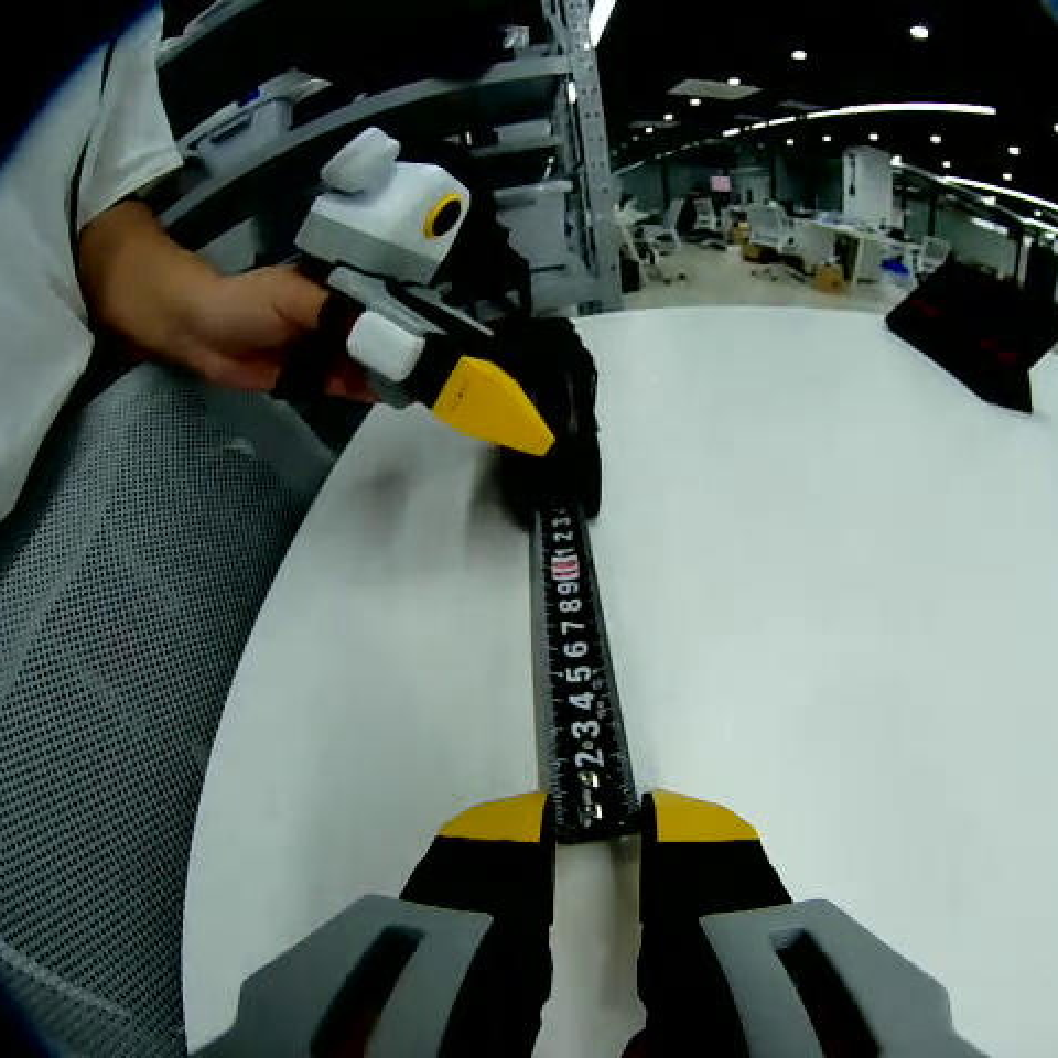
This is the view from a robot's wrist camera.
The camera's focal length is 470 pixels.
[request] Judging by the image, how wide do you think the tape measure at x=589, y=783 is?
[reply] 2.4 cm
